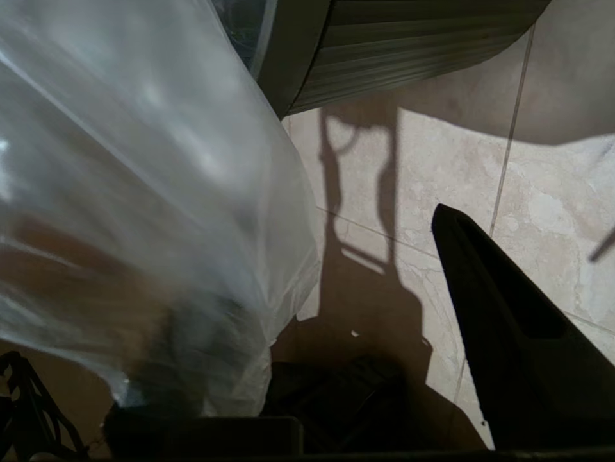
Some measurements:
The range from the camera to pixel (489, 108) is 0.364 m.
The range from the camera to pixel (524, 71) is 0.334 m.
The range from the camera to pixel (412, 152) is 0.441 m.
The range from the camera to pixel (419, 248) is 0.473 m.
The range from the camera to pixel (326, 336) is 0.697 m.
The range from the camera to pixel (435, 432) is 0.557 m.
